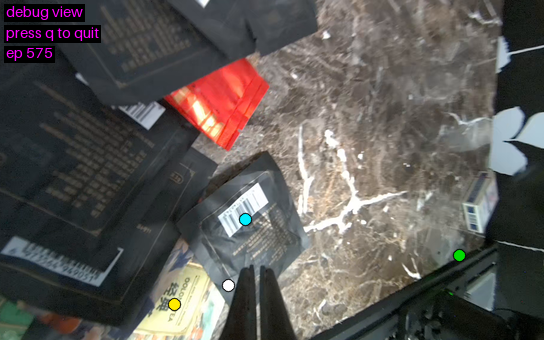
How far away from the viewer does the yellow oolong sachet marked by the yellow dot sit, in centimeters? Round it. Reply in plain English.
Seen from the camera, the yellow oolong sachet marked by the yellow dot lies at a depth of 12 centimeters.
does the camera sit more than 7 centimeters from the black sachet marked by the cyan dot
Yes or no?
yes
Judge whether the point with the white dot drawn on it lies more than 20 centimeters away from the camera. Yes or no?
no
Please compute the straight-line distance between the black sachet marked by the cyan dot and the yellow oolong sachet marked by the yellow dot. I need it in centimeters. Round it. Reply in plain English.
Measured in 3D, the distance from the black sachet marked by the cyan dot to the yellow oolong sachet marked by the yellow dot is 6 centimeters.
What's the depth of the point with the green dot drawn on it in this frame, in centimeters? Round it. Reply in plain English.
The distance from the camera to the point with the green dot drawn on it is 37 centimeters.
